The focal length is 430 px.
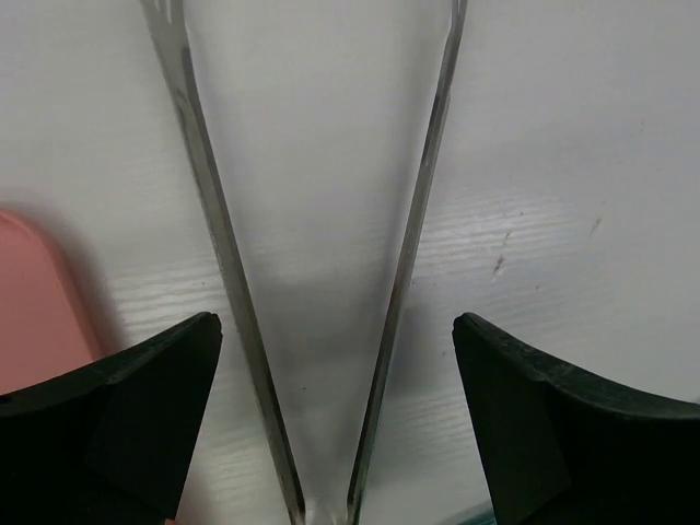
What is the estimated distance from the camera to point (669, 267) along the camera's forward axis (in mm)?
175

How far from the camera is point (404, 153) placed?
0.555 ft

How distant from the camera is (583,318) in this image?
175 mm

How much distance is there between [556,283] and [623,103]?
0.256 feet

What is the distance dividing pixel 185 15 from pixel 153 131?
46 millimetres

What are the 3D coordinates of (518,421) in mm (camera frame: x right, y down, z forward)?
(35, 32, 90)

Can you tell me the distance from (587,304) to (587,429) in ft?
0.416

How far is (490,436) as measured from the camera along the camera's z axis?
0.109 m

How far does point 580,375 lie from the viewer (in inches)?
3.39

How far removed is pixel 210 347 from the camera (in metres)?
0.138

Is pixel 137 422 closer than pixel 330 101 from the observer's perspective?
Yes

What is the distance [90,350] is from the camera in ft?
0.535

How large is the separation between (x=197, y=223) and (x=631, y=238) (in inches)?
6.91

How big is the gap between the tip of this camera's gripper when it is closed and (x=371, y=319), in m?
0.026

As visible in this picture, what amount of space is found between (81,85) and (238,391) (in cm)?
13.3

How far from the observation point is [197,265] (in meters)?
0.168

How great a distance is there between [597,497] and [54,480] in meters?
0.085

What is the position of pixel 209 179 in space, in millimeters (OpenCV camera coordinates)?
(-56, -35, 166)

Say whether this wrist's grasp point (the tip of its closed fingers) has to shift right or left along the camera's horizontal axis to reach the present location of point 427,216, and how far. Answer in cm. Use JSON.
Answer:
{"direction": "right", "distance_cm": 3.5}

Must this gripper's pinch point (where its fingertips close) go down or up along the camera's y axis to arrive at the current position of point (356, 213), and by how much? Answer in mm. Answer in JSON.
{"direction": "up", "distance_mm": 38}

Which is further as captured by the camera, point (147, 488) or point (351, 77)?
point (351, 77)

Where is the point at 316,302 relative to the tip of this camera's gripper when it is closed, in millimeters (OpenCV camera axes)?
(-9, -3, 21)

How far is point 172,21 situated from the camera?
16.4 cm

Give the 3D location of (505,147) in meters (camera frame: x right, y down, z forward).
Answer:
(0.061, -0.049, 0.171)
